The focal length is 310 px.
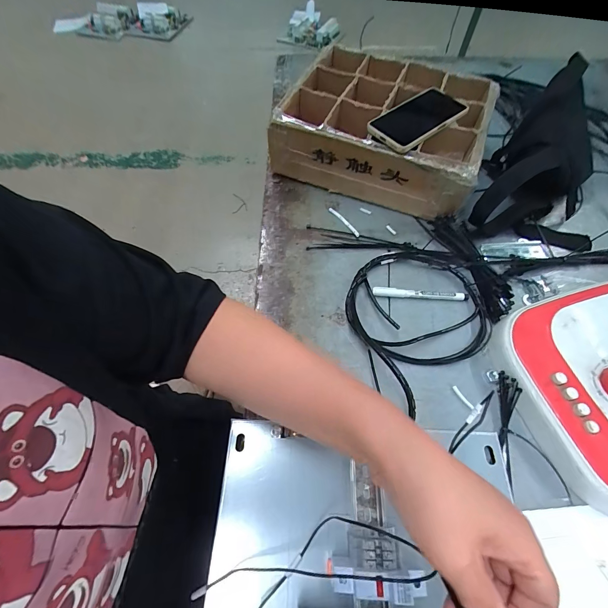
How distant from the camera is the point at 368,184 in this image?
0.531m

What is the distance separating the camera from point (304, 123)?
19.21 inches

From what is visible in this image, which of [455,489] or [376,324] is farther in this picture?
[376,324]

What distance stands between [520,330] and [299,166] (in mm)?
422

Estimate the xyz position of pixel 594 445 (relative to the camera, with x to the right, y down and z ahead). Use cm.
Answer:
(31.1, 15.2, 33.5)

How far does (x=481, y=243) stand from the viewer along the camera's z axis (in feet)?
1.680

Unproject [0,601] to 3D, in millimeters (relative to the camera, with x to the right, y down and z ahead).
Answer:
(-128, 126, 132)

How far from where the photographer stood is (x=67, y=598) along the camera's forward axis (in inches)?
6.43

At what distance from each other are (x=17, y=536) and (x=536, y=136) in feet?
2.416

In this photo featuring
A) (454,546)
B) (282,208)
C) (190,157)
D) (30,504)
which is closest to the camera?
(30,504)

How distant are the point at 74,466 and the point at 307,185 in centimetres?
52.3

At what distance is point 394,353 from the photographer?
419mm

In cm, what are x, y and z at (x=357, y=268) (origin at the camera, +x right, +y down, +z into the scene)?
(8.1, -5.4, 47.9)

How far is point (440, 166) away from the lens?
470mm

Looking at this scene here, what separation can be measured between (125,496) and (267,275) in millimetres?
321

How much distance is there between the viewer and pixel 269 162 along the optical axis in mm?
585

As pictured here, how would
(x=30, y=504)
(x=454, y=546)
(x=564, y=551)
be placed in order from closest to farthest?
(x=30, y=504)
(x=454, y=546)
(x=564, y=551)

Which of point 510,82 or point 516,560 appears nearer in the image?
point 516,560

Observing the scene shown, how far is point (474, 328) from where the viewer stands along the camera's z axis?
44.2 cm

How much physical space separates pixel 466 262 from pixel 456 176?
0.127 m

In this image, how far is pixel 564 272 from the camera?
19.46 inches

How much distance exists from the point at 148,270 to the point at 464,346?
0.396 m
